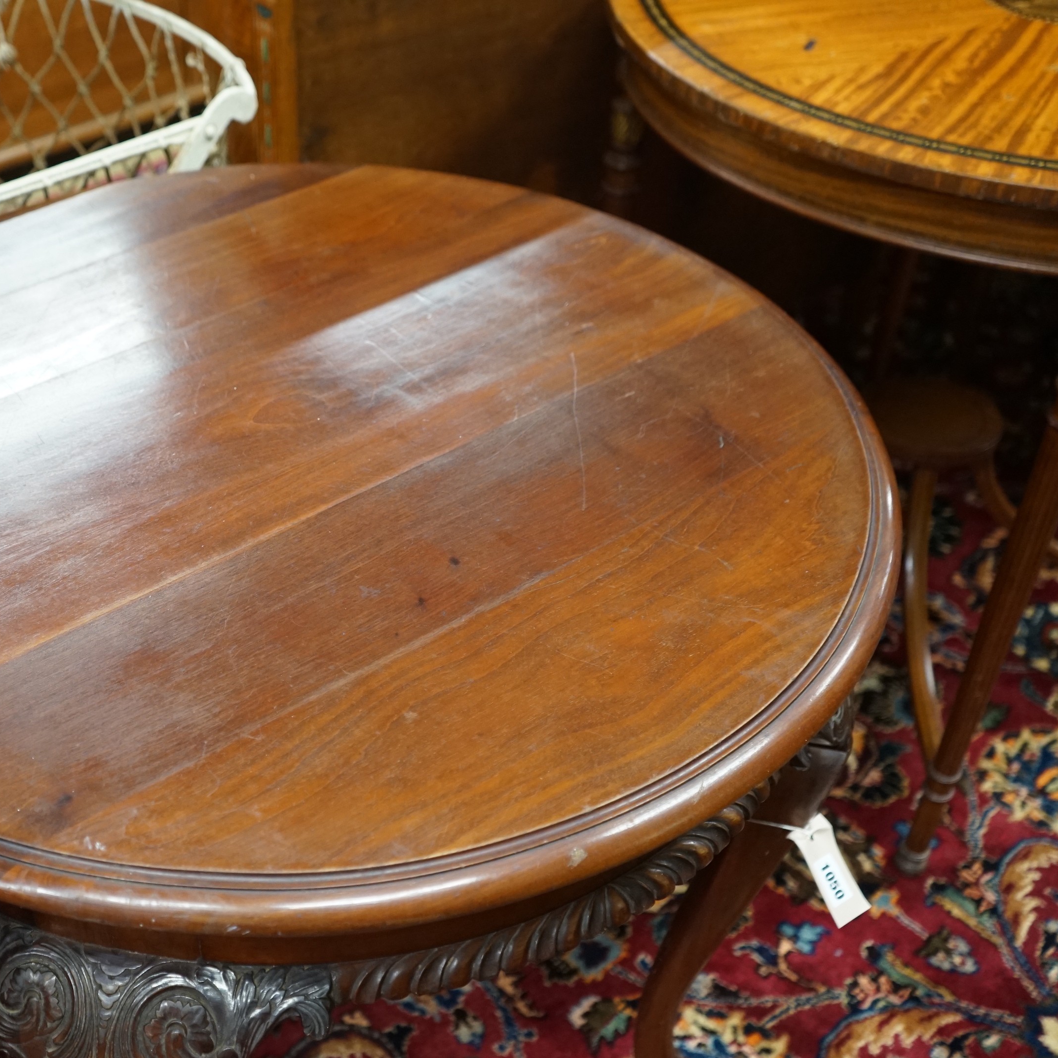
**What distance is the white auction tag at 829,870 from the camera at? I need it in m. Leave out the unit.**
1.206

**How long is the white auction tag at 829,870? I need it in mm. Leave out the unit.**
70

